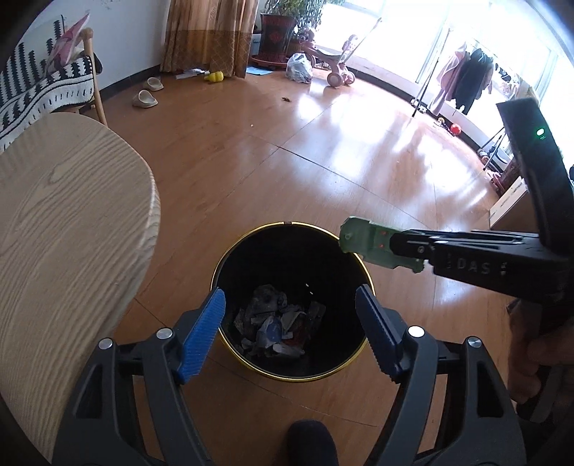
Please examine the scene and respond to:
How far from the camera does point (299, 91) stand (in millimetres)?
1397

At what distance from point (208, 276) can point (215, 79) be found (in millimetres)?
1473

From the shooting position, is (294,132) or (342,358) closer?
(342,358)

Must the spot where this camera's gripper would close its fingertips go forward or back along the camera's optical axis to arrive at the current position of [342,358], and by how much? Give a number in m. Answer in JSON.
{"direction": "forward", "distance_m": 0.156}

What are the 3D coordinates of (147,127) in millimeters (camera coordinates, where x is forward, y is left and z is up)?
(862, 711, 544)

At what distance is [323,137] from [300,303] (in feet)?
2.833

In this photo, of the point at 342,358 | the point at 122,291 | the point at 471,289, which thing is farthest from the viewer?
the point at 471,289

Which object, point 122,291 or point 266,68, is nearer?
point 122,291

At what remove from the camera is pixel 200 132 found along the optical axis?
88.4 cm

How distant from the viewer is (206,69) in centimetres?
139.8

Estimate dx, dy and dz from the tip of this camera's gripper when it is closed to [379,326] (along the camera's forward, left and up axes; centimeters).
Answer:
(-5.1, -3.8, -0.3)

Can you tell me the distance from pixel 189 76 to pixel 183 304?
177.9cm

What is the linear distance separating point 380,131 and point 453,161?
83.5 centimetres

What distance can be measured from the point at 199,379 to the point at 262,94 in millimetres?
1505

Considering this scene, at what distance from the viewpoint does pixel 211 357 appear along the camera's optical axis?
0.426m

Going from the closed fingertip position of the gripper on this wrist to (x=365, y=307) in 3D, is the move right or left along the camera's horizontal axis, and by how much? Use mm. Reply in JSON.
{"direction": "right", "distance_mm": 38}

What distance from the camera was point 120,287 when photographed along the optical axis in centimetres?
8.4

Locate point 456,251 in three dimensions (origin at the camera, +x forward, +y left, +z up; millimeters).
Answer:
(88, -87, -9)

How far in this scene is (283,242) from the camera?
0.390m

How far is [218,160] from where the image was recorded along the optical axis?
0.791m

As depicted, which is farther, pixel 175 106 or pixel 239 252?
pixel 175 106

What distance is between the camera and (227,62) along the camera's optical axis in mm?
1251

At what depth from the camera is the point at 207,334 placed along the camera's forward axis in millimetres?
86

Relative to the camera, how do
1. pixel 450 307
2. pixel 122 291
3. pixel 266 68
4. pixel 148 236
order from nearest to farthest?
pixel 122 291
pixel 148 236
pixel 450 307
pixel 266 68

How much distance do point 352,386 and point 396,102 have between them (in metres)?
2.635

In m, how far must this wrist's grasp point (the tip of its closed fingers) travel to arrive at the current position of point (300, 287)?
0.383

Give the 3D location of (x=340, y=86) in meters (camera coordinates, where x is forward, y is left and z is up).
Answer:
(1.725, -0.511, 1.405)
